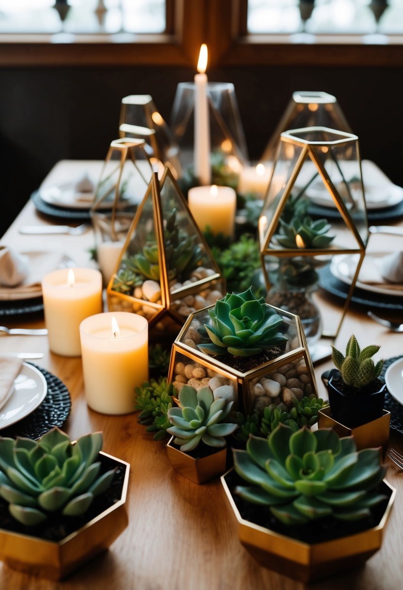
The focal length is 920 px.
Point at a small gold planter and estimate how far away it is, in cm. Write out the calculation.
Location: (306, 553)
Opposite edges: (241, 542), (379, 547)
Size in pixels = √((379 − 241)² + (547 − 542)²) = 138 px
Physical size ≈ 11.0 cm
Depth = focal length × physical size / size in pixels = 920 × 11.0 / 138 = 73.3 cm
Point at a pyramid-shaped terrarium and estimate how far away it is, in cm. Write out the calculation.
Location: (314, 221)
Opposite edges: (308, 341), (323, 128)
Size in pixels = √((323 − 308)² + (341 − 128)²) = 214 px
Physical size ≈ 24.3 cm
Depth = focal length × physical size / size in pixels = 920 × 24.3 / 214 = 104.5 cm
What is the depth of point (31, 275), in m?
1.184
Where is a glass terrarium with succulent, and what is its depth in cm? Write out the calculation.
Location: (165, 262)
Opposite edges: (164, 335), (166, 168)
Size in pixels = √((166 − 164)² + (335 − 168)²) = 167 px
Physical size ≈ 18.3 cm
Depth = focal length × physical size / size in pixels = 920 × 18.3 / 167 = 100.8 cm
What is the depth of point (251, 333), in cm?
85.3
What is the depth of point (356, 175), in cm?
104.8
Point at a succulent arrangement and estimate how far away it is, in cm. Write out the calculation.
Location: (309, 475)
Opposite edges: (234, 466), (378, 483)
Size in pixels = √((378 − 234)² + (483 − 466)²) = 145 px
Physical size ≈ 11.7 cm
Depth = focal length × physical size / size in pixels = 920 × 11.7 / 145 = 74.2 cm
